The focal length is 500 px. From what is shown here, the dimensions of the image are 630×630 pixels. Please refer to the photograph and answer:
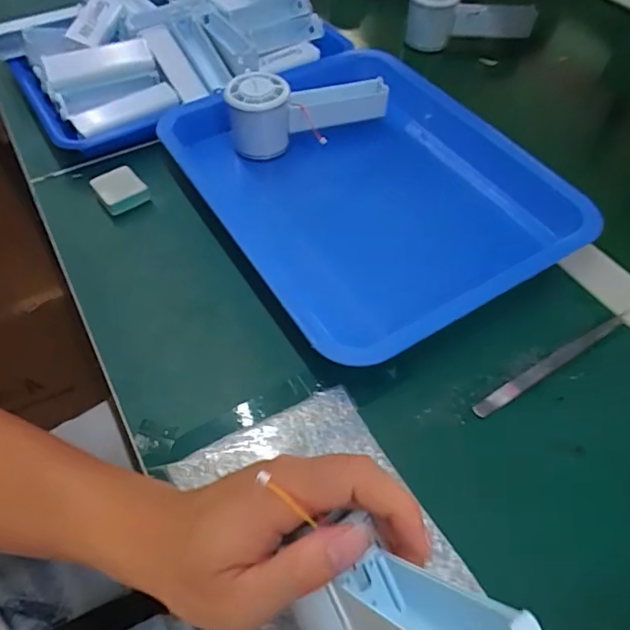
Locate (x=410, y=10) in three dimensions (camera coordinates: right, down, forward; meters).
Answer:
(0.116, -0.370, 0.613)

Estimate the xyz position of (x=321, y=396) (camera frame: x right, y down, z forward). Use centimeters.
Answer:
(0.5, 5.5, 33.9)

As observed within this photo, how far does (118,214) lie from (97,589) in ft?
1.030

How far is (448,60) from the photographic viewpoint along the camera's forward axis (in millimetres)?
653

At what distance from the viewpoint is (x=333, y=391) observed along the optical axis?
0.341 metres

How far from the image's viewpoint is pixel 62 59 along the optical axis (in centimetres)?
51.1

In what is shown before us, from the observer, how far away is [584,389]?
1.124 ft

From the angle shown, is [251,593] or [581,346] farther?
[581,346]

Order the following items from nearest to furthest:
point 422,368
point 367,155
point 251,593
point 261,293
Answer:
point 251,593 → point 422,368 → point 261,293 → point 367,155

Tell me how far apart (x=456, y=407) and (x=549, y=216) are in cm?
23.1

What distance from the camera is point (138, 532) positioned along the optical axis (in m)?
0.230

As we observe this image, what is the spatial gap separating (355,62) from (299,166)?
0.432ft

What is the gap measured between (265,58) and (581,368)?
0.439m

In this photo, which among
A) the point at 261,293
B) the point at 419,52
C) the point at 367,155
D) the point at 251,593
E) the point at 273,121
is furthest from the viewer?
the point at 419,52

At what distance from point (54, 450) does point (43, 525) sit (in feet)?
0.167

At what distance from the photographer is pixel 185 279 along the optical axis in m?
0.406

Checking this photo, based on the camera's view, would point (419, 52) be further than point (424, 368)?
Yes

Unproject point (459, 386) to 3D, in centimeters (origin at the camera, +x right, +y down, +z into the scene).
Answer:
(9.8, 4.8, 33.9)

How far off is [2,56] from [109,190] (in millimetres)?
253

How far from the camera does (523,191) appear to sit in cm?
46.5

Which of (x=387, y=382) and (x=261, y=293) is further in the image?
(x=261, y=293)

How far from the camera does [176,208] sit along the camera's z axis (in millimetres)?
438

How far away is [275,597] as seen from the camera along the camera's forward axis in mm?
206
